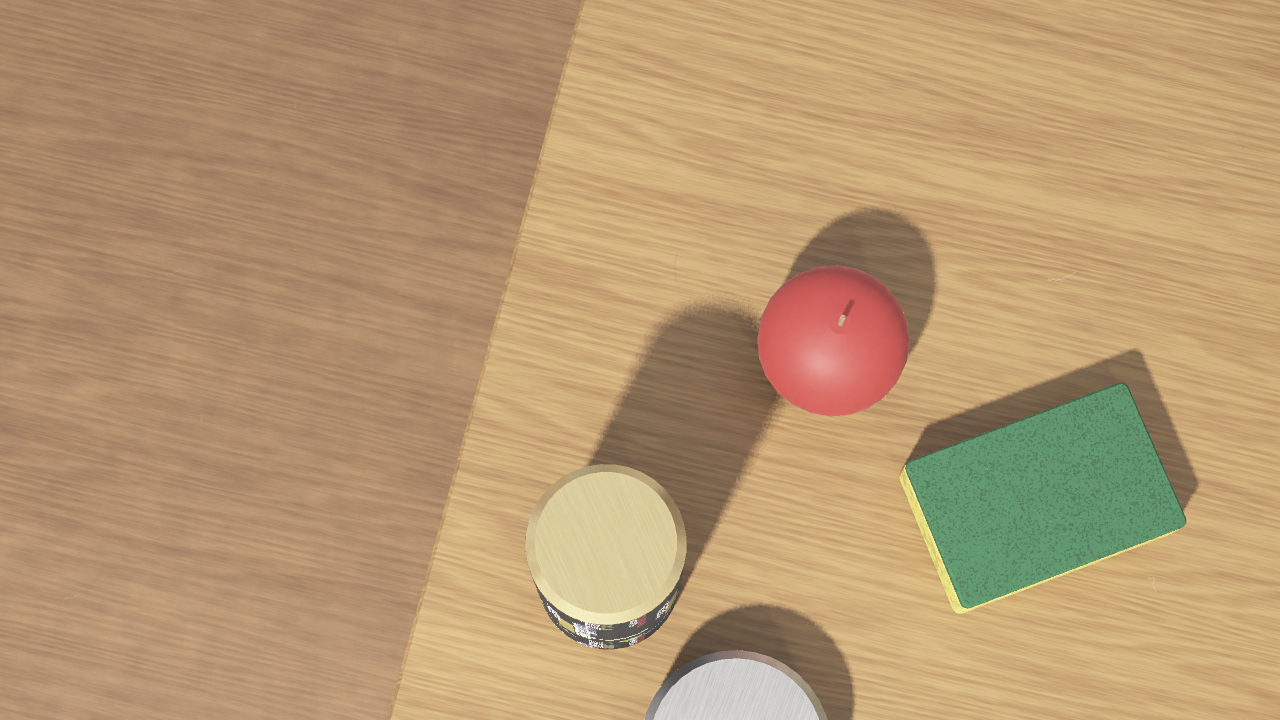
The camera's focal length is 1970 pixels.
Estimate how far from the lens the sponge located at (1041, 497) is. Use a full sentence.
From where the picture was taken, the sponge located at (1041, 497) is about 90.1 centimetres away.
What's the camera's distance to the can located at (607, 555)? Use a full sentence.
The estimated depth of the can located at (607, 555) from the camera is 80.0 centimetres.
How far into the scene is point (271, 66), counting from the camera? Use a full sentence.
The range from the camera to point (271, 66) is 187.3 centimetres.
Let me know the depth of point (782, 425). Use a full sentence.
Looking through the camera, point (782, 425) is about 93.7 centimetres away.
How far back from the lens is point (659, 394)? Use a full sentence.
Point (659, 394) lies at roughly 94.0 centimetres from the camera.
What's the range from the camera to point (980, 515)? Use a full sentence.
Point (980, 515) is at a depth of 89.9 centimetres.
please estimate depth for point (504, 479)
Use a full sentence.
Point (504, 479) sits 93.1 centimetres from the camera.
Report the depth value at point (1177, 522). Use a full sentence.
The camera sees point (1177, 522) at a depth of 89.9 centimetres.
